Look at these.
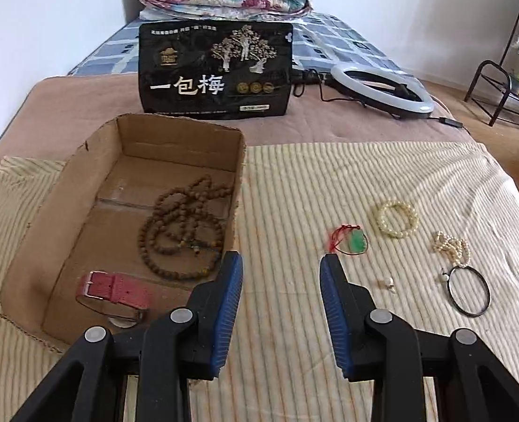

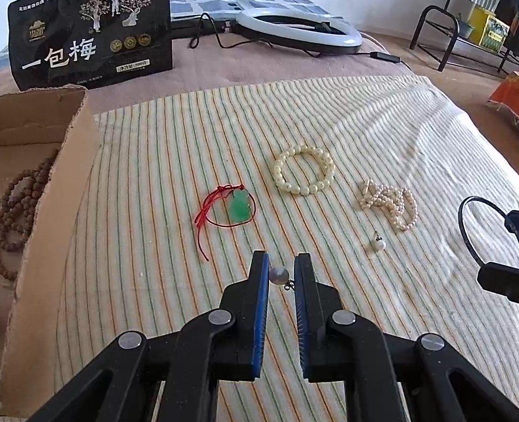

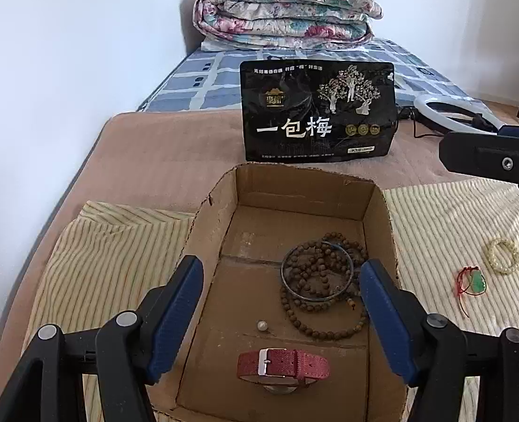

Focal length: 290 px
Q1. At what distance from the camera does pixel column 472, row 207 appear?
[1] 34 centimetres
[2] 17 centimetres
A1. [1] 34 centimetres

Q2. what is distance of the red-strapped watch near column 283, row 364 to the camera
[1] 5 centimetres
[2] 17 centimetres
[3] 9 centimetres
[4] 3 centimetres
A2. [2] 17 centimetres

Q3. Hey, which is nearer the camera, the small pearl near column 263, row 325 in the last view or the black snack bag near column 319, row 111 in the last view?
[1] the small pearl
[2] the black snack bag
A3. [1] the small pearl

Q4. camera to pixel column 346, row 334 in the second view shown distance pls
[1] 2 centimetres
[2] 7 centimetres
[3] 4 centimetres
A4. [2] 7 centimetres

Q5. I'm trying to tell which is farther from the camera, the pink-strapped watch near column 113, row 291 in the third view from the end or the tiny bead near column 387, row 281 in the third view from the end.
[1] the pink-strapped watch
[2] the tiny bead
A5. [2] the tiny bead

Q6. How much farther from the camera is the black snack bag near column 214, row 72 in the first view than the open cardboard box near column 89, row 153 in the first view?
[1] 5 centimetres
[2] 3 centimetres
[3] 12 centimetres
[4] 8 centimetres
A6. [3] 12 centimetres

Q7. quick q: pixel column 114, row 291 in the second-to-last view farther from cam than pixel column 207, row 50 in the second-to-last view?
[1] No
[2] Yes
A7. [1] No

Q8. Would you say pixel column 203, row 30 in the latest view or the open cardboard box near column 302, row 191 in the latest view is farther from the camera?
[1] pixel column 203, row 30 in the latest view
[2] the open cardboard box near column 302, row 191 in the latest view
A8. [1] pixel column 203, row 30 in the latest view

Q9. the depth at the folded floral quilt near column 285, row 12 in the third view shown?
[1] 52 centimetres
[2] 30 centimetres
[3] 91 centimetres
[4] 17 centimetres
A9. [3] 91 centimetres

